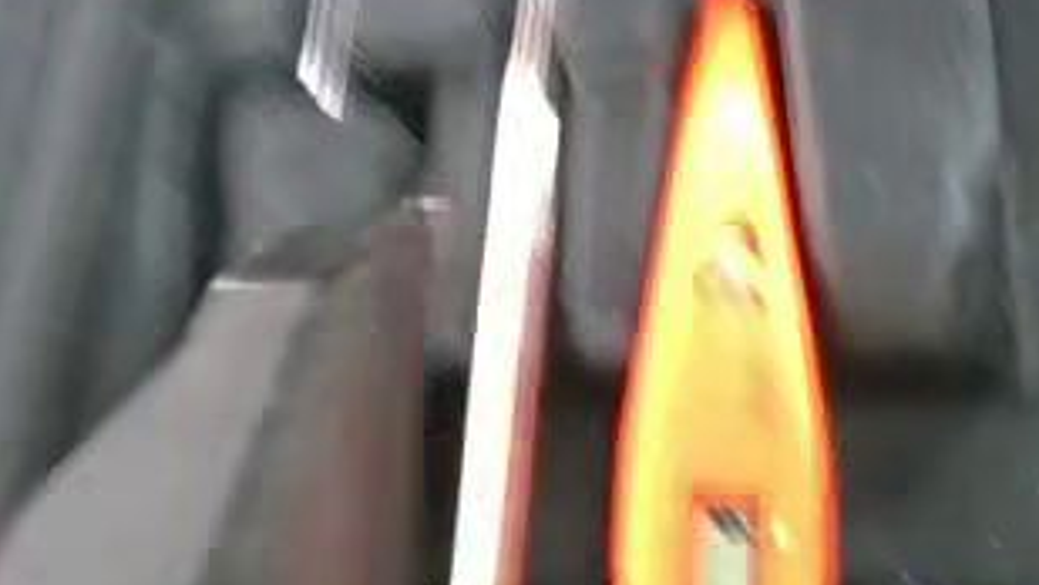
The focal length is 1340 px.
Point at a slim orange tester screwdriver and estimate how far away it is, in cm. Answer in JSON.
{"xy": [721, 546], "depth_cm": 10.3}
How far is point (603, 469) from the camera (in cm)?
12.3
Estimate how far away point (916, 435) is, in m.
0.128
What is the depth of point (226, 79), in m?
0.140
